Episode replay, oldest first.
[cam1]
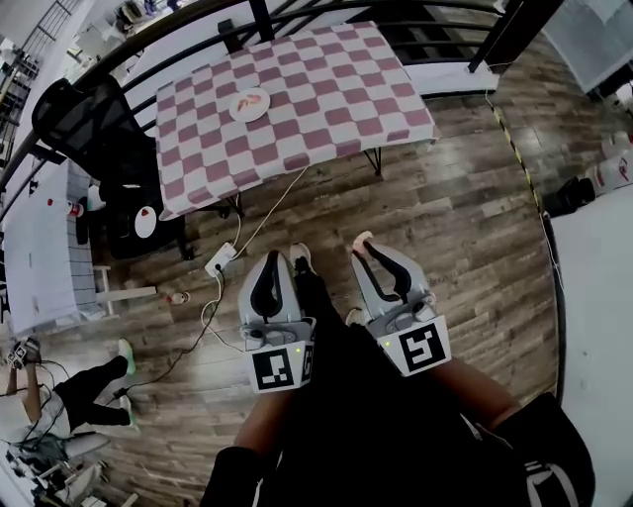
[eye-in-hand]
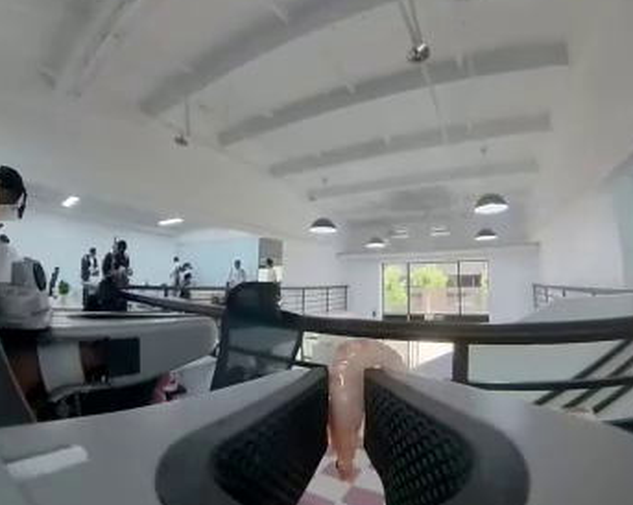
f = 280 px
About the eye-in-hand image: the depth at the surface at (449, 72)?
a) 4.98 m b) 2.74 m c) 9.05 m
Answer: b) 2.74 m
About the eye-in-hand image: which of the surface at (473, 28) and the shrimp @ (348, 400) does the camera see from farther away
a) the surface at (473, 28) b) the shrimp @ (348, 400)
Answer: a) the surface at (473, 28)
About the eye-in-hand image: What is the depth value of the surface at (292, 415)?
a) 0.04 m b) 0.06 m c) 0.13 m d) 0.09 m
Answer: d) 0.09 m
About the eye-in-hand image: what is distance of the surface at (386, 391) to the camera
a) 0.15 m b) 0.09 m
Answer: b) 0.09 m
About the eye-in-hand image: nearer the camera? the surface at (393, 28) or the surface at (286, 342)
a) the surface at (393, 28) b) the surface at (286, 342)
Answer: b) the surface at (286, 342)
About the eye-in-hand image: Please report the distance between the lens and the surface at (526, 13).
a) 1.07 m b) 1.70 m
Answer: b) 1.70 m
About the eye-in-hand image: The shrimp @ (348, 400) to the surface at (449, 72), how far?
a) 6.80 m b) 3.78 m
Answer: b) 3.78 m
